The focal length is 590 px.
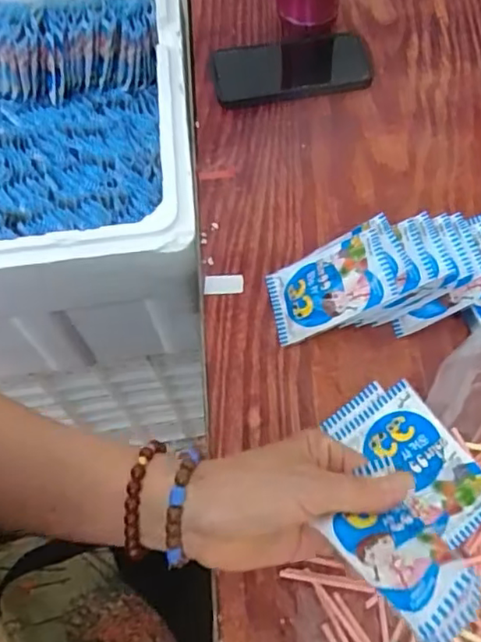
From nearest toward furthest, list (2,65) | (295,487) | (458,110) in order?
1. (295,487)
2. (458,110)
3. (2,65)

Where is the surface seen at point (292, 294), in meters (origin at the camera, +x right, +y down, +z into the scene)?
(0.044, -0.023, 0.490)

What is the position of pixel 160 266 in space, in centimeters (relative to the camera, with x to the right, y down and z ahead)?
(-6.9, -5.1, 53.5)

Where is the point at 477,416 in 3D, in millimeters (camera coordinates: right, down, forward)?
(175, 69, 432)

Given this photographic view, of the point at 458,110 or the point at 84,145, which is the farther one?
the point at 84,145

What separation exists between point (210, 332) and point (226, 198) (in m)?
0.14

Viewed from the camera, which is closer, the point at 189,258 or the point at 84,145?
the point at 189,258

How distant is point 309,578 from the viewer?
405 millimetres

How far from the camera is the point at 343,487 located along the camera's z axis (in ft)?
1.13

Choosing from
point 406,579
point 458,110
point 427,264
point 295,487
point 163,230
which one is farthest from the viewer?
point 458,110

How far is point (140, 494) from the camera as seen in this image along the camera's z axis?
0.35 meters

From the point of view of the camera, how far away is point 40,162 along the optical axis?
2.361 ft

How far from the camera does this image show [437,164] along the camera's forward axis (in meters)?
0.55

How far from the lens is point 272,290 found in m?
0.50

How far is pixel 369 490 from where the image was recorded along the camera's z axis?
342 millimetres

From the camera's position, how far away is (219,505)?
34.0cm

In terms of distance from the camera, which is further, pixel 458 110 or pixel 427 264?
pixel 458 110

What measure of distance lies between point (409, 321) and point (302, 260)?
103 mm

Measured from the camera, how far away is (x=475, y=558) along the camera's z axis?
397 millimetres

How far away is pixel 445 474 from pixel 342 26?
0.48 m

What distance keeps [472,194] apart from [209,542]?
0.38m

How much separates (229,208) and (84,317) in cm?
18.1

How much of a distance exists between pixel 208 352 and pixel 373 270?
0.15 m
